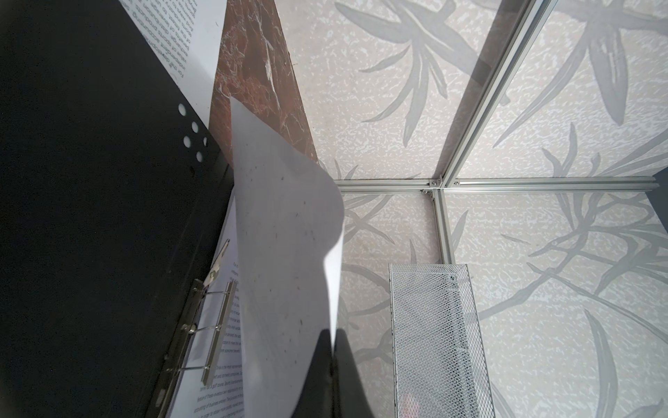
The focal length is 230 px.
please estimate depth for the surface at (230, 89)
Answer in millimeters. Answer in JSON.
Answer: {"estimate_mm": 236}
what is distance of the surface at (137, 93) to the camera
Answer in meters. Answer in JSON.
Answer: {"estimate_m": 0.138}
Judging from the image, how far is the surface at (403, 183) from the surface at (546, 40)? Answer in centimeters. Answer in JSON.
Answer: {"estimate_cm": 42.8}
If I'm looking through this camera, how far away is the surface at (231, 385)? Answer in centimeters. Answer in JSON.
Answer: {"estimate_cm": 23.4}
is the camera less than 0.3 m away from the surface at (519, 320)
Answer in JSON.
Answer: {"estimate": false}
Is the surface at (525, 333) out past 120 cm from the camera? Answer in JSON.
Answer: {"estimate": false}
